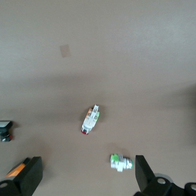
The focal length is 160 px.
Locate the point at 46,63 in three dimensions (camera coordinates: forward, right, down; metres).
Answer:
(0.411, -0.134, -0.090)

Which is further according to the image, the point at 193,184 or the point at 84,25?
the point at 84,25

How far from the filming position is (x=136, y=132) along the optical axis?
450 millimetres

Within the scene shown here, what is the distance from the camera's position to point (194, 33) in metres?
0.373

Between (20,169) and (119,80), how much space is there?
1.216 feet

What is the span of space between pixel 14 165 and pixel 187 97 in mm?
558

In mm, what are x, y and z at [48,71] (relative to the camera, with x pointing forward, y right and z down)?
(416, -130, -70)

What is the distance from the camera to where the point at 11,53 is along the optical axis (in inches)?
16.12

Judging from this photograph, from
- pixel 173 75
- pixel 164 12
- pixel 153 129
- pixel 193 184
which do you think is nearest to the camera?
pixel 193 184

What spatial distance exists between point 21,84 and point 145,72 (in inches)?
13.01

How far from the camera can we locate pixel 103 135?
45.7cm

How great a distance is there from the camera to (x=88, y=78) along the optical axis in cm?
41.6

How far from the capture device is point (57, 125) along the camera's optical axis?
457 millimetres

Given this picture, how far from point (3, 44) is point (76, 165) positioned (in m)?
0.397

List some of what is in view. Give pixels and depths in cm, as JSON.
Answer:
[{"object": "button", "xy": [89, 121], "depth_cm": 41.1}]

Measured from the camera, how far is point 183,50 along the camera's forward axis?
1.264ft

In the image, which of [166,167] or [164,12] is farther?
[166,167]

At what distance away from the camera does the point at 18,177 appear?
0.115 metres
